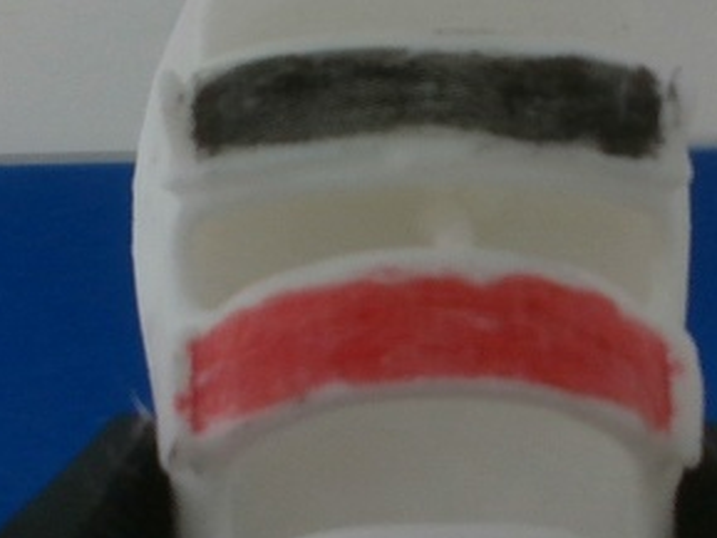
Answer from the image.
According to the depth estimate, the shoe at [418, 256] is 9 cm from the camera.
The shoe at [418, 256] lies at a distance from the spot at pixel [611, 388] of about 2 cm.
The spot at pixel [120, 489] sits 10 cm from the camera.
